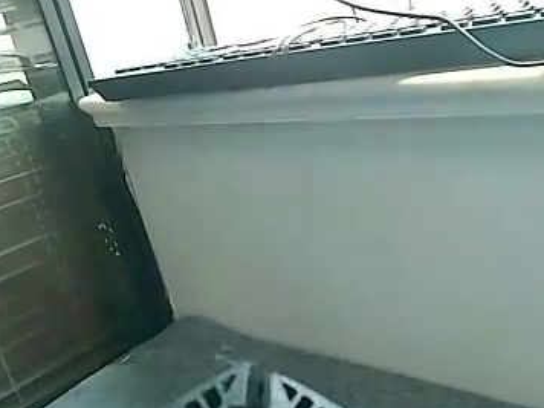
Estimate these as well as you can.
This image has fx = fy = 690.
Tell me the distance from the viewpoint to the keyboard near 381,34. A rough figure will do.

Relative to the camera, the keyboard near 381,34 sits at a depth of 44 centimetres.

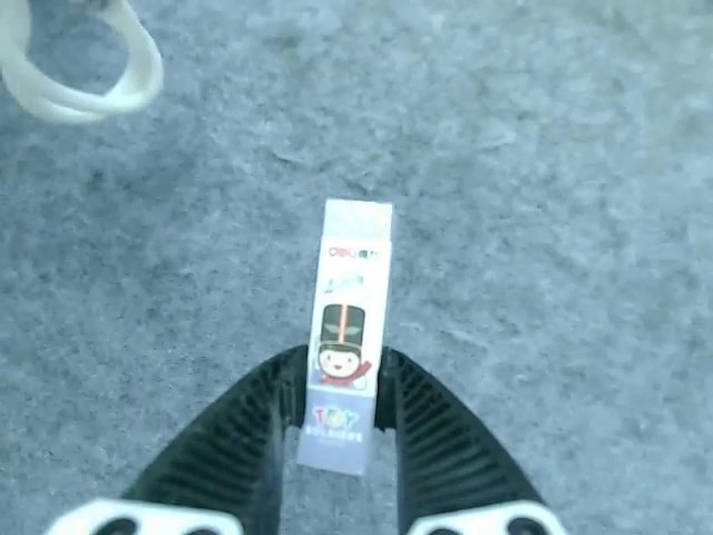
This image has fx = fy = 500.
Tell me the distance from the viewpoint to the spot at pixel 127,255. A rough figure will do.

Relative to the camera, the spot at pixel 127,255 sits at a depth of 19 centimetres.

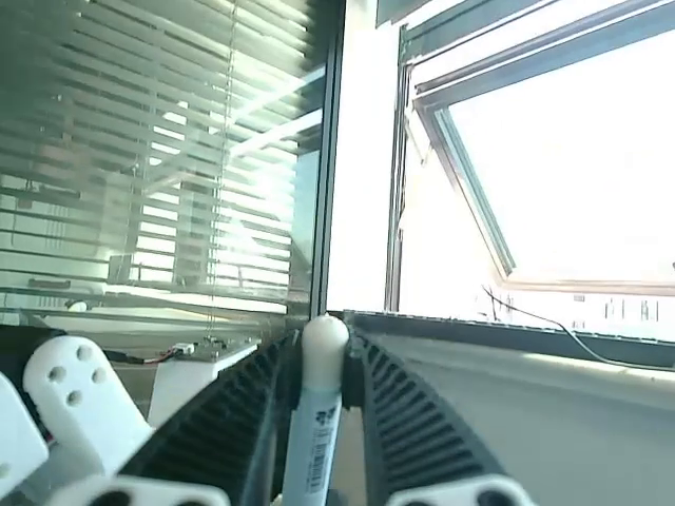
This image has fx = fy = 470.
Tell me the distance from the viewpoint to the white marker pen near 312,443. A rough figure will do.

Relative to the camera, the white marker pen near 312,443 sits at a depth of 13 centimetres.

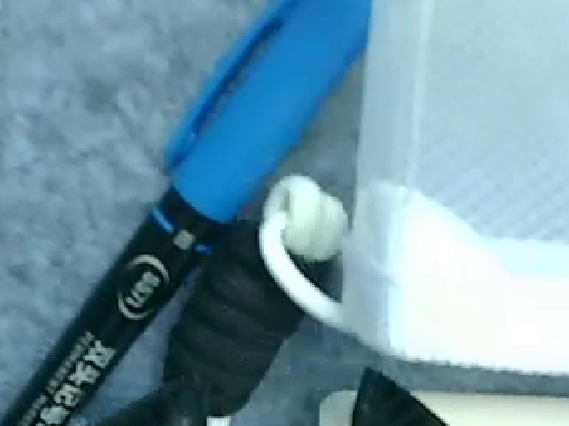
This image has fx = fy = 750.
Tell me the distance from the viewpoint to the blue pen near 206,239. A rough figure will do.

Relative to the camera, the blue pen near 206,239 sits at a depth of 11 centimetres.

